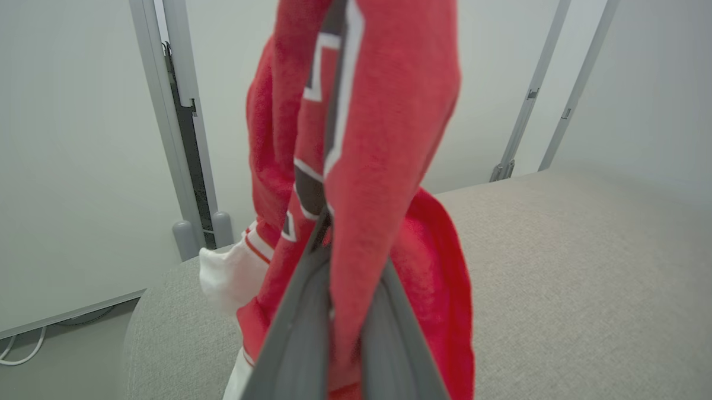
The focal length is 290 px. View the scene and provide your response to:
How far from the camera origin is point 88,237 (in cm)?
53.2

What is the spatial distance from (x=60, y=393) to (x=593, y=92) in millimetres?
1524

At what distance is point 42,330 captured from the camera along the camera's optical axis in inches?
23.72

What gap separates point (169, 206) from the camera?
0.588 m

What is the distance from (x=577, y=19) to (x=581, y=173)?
48.6 cm

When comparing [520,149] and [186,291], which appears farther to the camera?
[520,149]

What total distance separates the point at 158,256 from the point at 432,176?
31.20 inches

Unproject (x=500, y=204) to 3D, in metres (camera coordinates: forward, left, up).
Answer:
(0.557, -0.276, -0.008)

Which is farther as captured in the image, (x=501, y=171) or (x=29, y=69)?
(x=501, y=171)

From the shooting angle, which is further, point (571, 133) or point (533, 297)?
point (571, 133)

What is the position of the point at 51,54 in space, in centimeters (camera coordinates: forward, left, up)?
(38.1, 44.5, 21.2)

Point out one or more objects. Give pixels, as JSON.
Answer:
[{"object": "red garment", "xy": [385, 131]}]

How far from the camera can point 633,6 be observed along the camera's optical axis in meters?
0.724

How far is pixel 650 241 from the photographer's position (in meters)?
0.492

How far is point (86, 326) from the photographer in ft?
2.082

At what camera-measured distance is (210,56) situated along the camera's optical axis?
49.0cm

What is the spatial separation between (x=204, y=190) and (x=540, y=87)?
3.638 feet

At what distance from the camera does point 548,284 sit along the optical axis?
1.251ft
